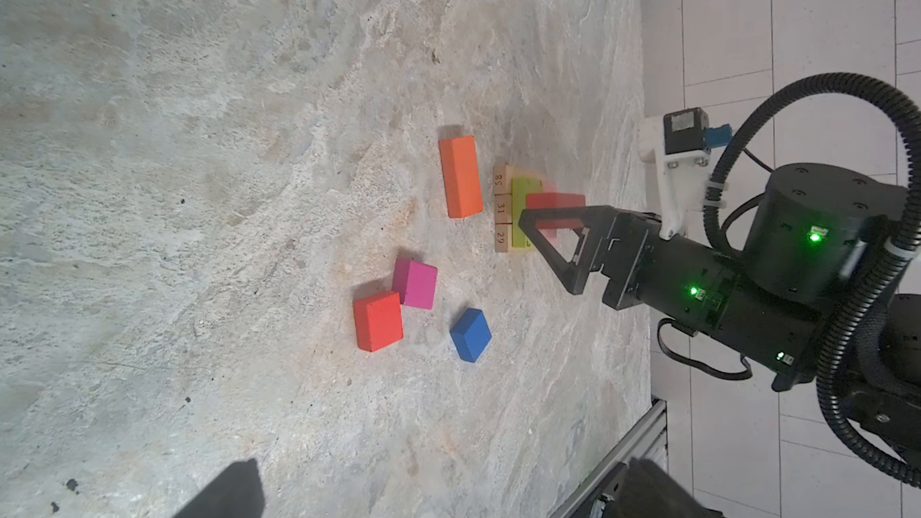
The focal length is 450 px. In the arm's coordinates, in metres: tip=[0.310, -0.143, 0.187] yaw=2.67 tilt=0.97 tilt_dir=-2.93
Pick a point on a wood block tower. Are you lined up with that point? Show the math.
Wood block tower: pixel (507, 214)
Spot straight below the gripper: (148, 365)
Error right in the image ≈ 0.281 m
Error up in the image ≈ 0.086 m
Image right, in the arm's axes = (cos(yaw), sin(yaw)) = (cos(2.67), sin(2.67)) = (-0.891, 0.454)
Image up, in the arm's axes = (-sin(yaw), cos(yaw)) = (-0.454, -0.891)
Move = error right × image right + error up × image up = 0.281 × (-0.891, 0.454) + 0.086 × (-0.454, -0.891) = (-0.289, 0.051) m
Goal = tip + move = (0.310, -0.143) + (-0.289, 0.051) = (0.021, -0.092) m
Length of the move = √((-0.289)² + 0.051²) = 0.293 m
Lined up (within 0.02 m)? 0.293 ≥ 0.02, so no
